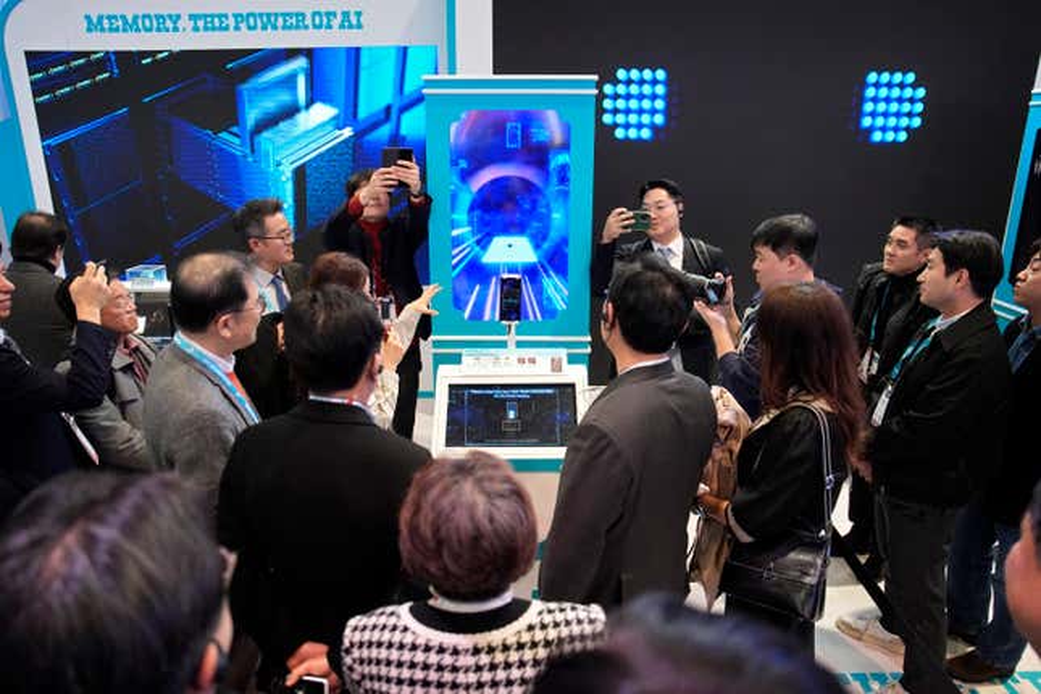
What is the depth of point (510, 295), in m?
3.152
